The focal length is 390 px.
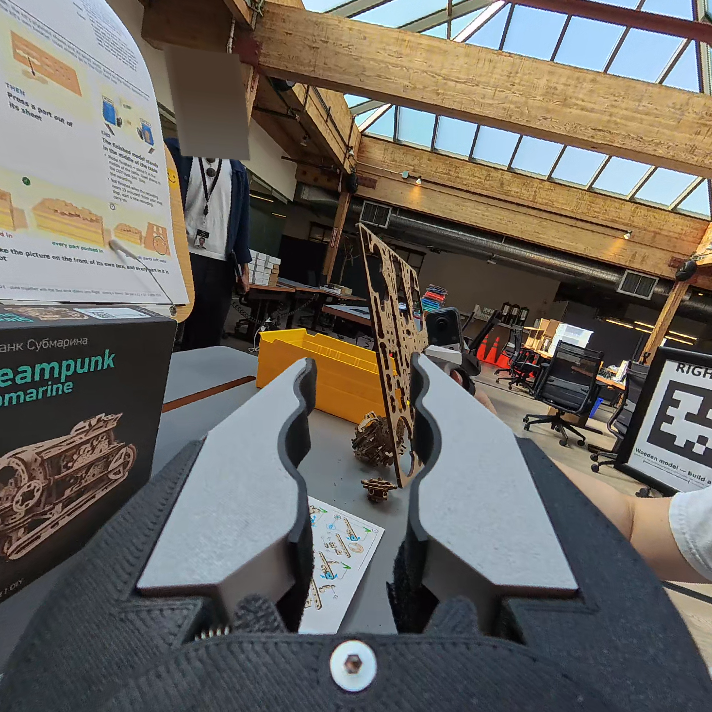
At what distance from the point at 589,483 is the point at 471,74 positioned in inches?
186.17

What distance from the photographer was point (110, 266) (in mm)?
428

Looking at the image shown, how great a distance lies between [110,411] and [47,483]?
0.05m

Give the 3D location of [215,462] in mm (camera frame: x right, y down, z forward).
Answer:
(-31, 25, 86)

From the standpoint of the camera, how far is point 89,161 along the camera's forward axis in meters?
0.42

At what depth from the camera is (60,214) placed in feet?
1.26

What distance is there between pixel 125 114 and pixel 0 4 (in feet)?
0.39

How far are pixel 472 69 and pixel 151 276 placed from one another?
472.8 cm

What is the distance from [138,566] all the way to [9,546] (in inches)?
9.22

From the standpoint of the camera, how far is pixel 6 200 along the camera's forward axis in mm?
340

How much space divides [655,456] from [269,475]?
1.06 m

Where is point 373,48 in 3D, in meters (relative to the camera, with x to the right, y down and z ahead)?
(0.193, -3.028, 4.290)

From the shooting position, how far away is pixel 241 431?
9.6 centimetres

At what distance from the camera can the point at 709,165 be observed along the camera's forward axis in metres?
3.75

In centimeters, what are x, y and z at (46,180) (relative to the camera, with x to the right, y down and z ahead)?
(-27.4, -15.0, 37.4)

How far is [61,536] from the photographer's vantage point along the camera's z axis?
0.828 ft

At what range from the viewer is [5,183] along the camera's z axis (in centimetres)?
34.1

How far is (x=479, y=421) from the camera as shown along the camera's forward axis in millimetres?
97
